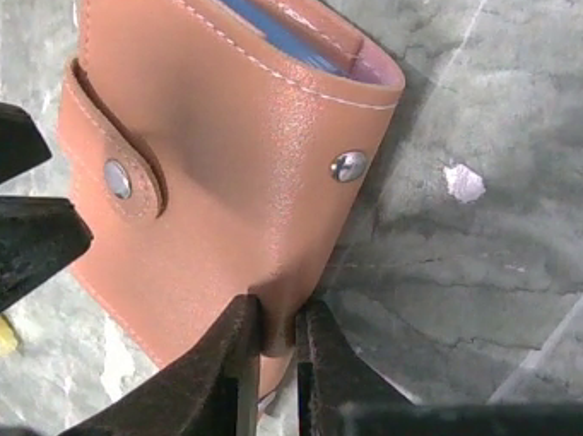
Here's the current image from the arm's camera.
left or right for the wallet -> Left
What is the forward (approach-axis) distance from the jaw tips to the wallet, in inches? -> Approx. 0.5 in
